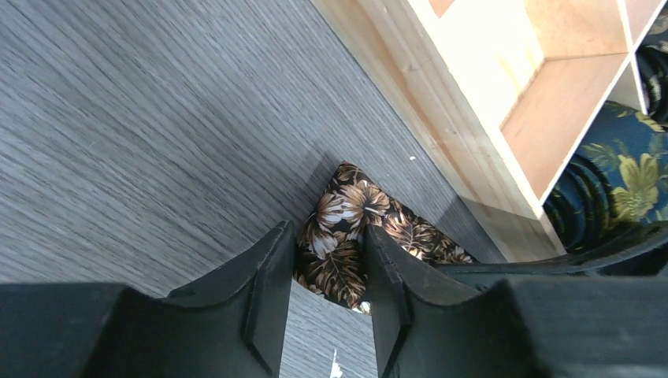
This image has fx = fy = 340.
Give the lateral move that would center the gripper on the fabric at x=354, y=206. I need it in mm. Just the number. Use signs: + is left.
-11

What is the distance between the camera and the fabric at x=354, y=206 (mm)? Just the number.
144

